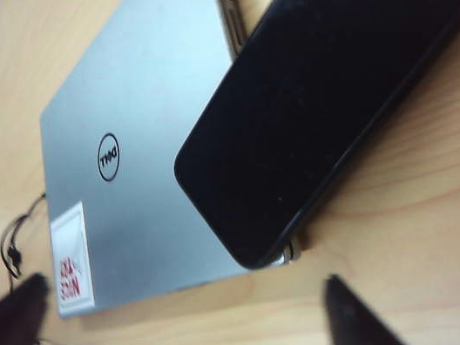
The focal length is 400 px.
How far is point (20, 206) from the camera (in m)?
0.590
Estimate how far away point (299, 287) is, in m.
0.201
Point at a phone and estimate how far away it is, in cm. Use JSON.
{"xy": [370, 4], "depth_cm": 16.4}
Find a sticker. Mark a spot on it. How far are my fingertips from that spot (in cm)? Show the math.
Where the fingertips would meet: pixel (188, 289), depth ≈ 9.6 cm
Sticker: pixel (72, 266), depth ≈ 37.4 cm
Ahead = object depth - fingertip depth = 37.4 - 9.6 = 27.8 cm
Right of the fingertips ≈ -13.5 cm
Down from the fingertips ≈ 8.6 cm
Total distance = sqrt(ahead^2 + right^2 + down^2) = sqrt(27.8^2 + (-13.5)^2 + 8.6^2) = 32.1 cm
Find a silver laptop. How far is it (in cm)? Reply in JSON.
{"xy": [131, 240], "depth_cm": 29.4}
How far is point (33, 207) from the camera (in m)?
0.541
